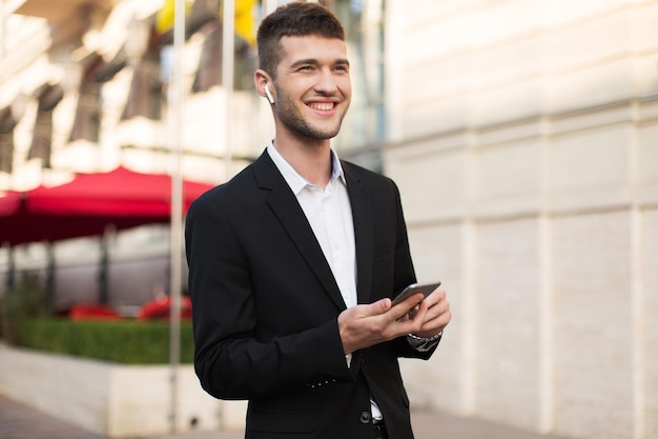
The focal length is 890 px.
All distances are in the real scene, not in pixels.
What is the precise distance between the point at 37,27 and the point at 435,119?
13651 mm

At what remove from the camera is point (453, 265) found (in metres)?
8.91

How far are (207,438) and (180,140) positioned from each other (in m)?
2.80

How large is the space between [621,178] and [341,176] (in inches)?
212

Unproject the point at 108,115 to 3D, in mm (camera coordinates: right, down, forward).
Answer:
(-4315, -2039, 17453)

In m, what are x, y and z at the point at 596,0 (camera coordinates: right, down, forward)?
(2.31, -1.89, 7.70)

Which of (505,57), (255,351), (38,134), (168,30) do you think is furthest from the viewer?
(38,134)

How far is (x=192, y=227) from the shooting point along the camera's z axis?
2250 millimetres

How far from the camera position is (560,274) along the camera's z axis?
782cm

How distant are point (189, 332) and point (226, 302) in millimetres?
6665

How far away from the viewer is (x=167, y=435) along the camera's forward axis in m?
7.98

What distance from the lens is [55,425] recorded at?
912 cm

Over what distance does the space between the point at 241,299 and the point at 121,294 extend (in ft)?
50.4

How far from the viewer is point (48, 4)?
1689cm

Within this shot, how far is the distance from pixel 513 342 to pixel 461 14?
3367 millimetres

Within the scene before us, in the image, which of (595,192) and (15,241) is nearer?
(595,192)

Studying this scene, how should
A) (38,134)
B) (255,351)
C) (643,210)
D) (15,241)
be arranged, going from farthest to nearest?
(38,134) → (15,241) → (643,210) → (255,351)

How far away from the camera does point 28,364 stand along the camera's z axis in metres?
10.9

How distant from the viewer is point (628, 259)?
7129 millimetres

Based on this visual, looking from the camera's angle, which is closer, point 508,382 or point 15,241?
point 508,382

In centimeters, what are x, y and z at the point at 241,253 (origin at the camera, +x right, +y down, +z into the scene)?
(-21, 8, 218)

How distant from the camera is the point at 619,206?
7258 mm

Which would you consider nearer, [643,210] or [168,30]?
[643,210]
